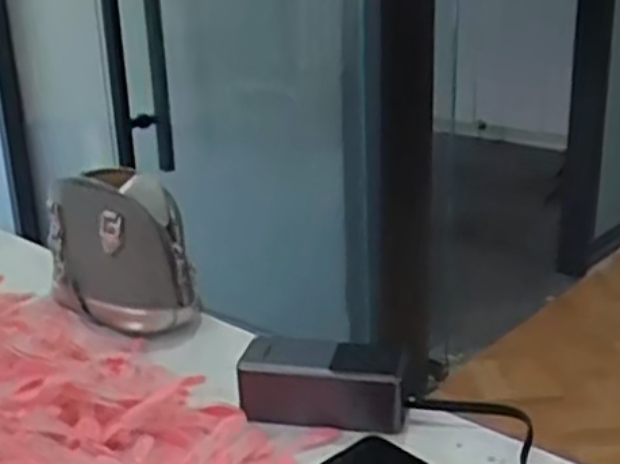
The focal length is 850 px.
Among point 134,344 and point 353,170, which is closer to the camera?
point 134,344

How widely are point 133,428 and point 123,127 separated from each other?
1.49m

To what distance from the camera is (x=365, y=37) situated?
1.32 metres

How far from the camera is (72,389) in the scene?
61.7 cm

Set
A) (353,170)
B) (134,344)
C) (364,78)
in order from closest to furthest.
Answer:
1. (134,344)
2. (364,78)
3. (353,170)

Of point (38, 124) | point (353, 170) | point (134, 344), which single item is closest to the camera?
point (134, 344)

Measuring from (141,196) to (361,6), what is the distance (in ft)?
2.19

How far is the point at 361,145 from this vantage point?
4.968ft

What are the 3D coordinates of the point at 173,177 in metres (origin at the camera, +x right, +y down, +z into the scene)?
(-0.357, -0.143, 2.228)

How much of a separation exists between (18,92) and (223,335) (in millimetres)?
1992

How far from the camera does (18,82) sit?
2.54 meters

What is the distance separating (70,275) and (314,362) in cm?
30.3

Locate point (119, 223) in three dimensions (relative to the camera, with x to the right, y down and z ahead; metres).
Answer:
(-0.172, -0.008, 0.769)

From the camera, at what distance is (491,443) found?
62.5cm

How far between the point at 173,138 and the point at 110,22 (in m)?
0.34

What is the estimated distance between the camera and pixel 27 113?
2.56 metres

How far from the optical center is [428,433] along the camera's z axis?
2.082 ft

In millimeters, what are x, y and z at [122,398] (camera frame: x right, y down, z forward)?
(-140, 124, 636)

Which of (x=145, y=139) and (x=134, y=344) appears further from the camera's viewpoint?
(x=145, y=139)

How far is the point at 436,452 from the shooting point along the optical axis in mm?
599

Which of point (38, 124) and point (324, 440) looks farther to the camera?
point (38, 124)

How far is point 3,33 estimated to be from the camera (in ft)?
8.27

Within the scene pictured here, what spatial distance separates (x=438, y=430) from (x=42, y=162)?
6.950ft
